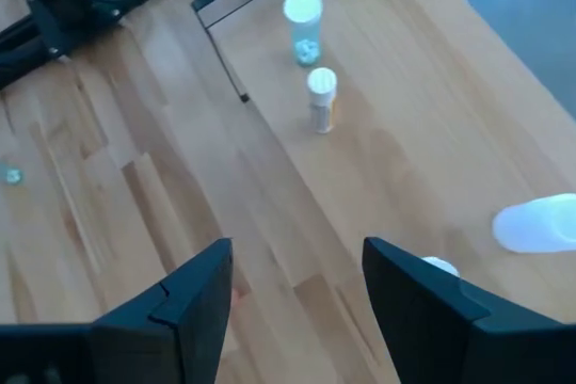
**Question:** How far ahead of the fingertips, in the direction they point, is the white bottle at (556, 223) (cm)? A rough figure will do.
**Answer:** 8 centimetres.

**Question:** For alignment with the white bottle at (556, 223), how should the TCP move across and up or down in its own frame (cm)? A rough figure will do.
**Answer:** Right 15 centimetres, then down 3 centimetres.

